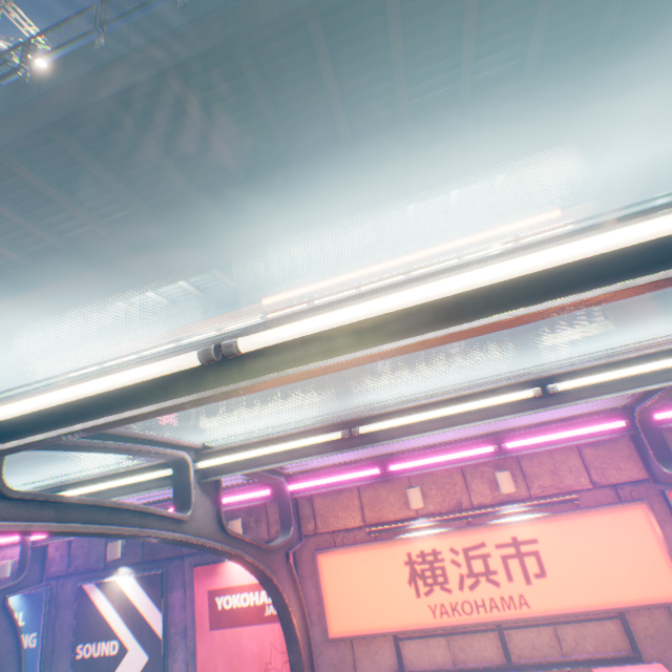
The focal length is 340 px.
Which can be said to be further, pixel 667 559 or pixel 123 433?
pixel 667 559

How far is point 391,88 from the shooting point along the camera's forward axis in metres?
9.36

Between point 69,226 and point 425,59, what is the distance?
12436 millimetres

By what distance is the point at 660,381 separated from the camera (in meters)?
3.81

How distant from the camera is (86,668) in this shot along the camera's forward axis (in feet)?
27.1

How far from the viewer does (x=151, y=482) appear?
16.5 feet

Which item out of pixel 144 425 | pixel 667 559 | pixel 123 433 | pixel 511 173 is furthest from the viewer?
pixel 144 425

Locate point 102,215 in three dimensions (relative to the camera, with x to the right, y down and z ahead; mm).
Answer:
(-7996, -4115, 11500)

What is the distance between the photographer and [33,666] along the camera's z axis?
28.2 ft

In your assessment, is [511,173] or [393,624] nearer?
[393,624]

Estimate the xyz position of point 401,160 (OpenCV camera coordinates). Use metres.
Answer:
(1.88, -5.03, 9.61)

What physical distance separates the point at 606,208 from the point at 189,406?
57.7ft

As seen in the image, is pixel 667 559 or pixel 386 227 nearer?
pixel 667 559

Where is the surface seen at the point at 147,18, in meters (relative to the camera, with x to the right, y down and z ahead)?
(-4.84, -8.16, 8.63)

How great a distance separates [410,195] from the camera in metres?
11.0

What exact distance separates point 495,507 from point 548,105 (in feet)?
33.3

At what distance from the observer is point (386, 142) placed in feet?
32.5

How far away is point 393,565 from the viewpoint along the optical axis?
7137mm

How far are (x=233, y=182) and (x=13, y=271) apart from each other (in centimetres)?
925

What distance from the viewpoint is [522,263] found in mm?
1462

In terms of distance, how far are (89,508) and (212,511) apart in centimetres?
197

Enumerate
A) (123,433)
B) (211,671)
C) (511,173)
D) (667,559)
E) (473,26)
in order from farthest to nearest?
(511,173), (473,26), (211,671), (667,559), (123,433)

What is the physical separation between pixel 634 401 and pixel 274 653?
29.4 ft
